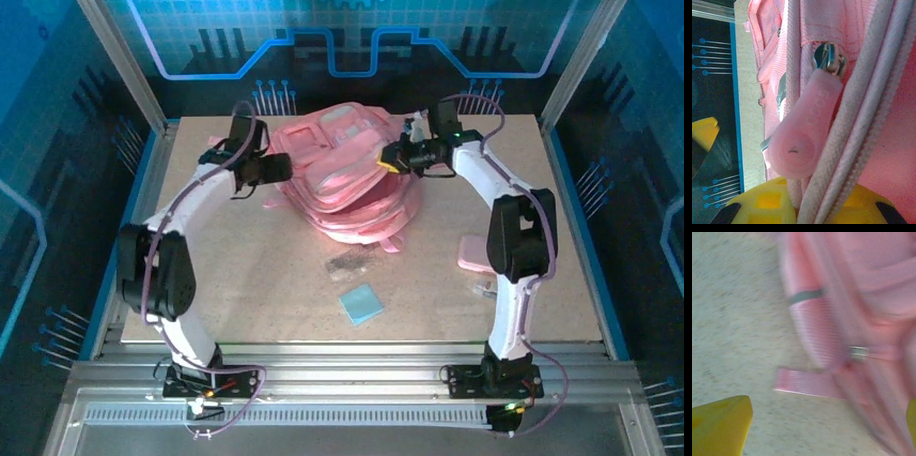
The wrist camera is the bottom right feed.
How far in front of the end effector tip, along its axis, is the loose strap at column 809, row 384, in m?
Roughly 0.115 metres ahead of the tips.
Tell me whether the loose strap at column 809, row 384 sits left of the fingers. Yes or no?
Yes.
